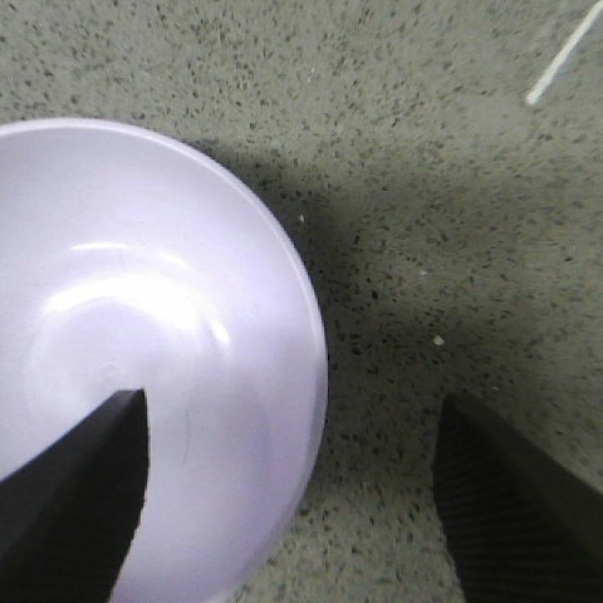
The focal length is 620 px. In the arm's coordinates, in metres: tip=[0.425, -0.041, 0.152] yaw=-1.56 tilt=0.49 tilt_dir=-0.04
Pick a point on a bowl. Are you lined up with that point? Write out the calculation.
Bowl: at (84, 260)
Going straight down, the gripper lands at: (291, 417)
Offset right in the picture ~ -0.065 m
Offset up in the picture ~ 0.045 m
Picture right, in the arm's axes = (cos(yaw), sin(yaw)) = (cos(-1.56), sin(-1.56)) = (0.011, -1.000)
Picture up, in the arm's axes = (-sin(yaw), cos(yaw)) = (1.000, 0.011)
Move = offset right * picture right + offset up * picture up = -0.065 * (0.011, -1.000) + 0.045 * (1.000, 0.011) = (0.044, 0.065) m
New position = tip + move = (0.425, -0.041) + (0.044, 0.065) = (0.469, 0.024) m
Length of the move = sqrt(0.044**2 + 0.065**2) = 0.078 m
Lined up (within 0.02 m)? 0.078 >= 0.02, so no
